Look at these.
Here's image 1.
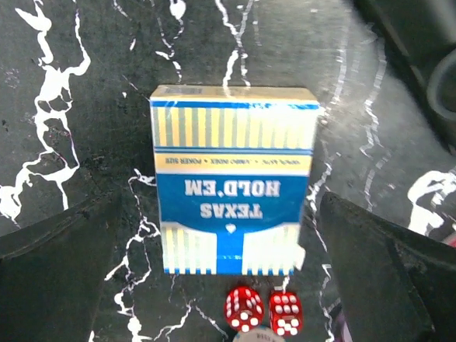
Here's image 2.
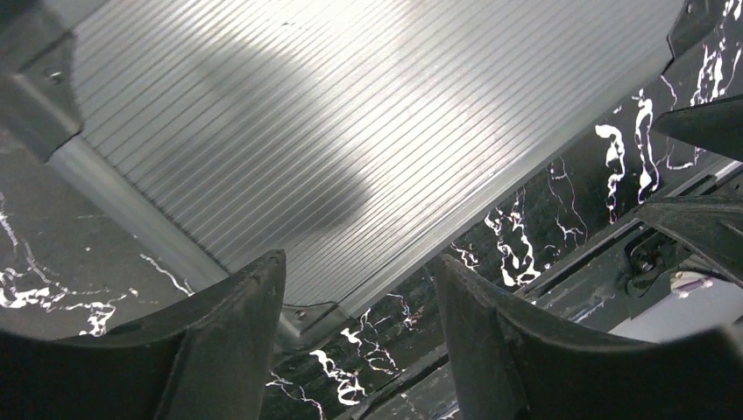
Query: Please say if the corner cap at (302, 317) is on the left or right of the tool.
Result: Left
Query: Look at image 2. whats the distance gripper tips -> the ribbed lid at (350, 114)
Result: 73 millimetres
